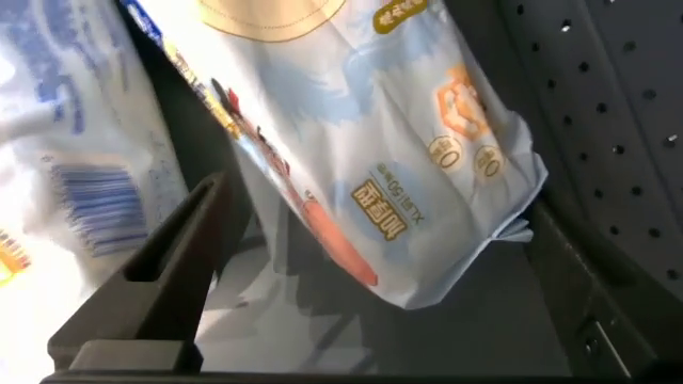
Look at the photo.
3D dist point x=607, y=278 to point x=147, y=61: 8.4 inches
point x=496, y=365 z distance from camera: 8.5 inches
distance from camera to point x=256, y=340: 7.4 inches
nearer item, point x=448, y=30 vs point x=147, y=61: point x=448, y=30
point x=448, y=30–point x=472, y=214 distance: 2.2 inches
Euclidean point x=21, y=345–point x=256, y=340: 4.6 inches
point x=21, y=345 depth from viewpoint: 3.4 inches
